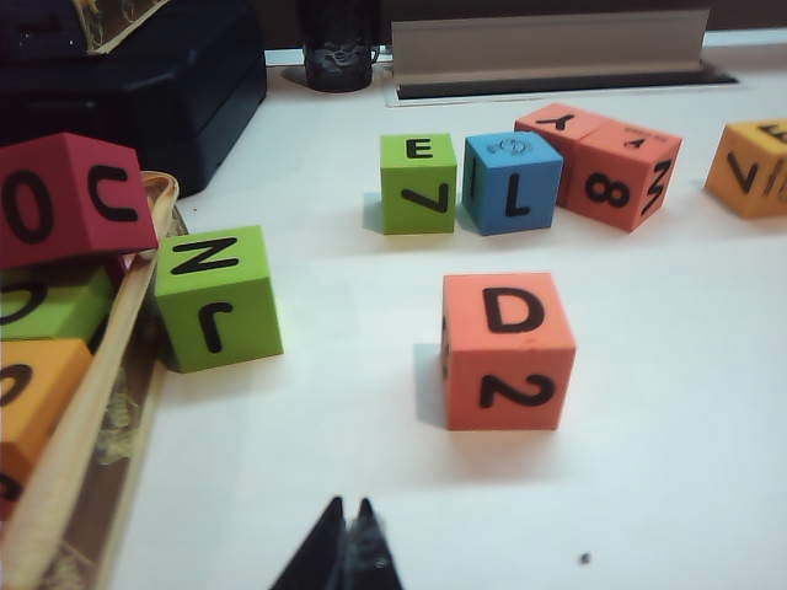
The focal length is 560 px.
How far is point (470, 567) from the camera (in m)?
0.204
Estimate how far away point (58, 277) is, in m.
0.258
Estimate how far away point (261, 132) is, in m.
0.530
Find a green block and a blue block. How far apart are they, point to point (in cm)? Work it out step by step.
Green block: pixel (416, 162), depth ≈ 35.6 cm
Blue block: pixel (512, 166), depth ≈ 35.1 cm
Difference in the image plane ≈ 6.0 cm
Depth difference = 35.6 - 35.1 = 0.5 cm
Total distance = √(difference in the image plane² + depth difference²) = √(6.0² + 0.5²) = 6.0 cm
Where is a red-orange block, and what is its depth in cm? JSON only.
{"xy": [507, 357], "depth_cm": 22.3}
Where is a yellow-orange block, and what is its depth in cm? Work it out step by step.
Position in the image: (747, 177)
Opposite edges: (746, 122), (746, 216)
Size in pixels = 216 - 122 = 94 px
Actual size ≈ 6.7 cm
Distance = focal length · actual size / size in pixels = 560 · 6.7 / 94 = 39.9 cm
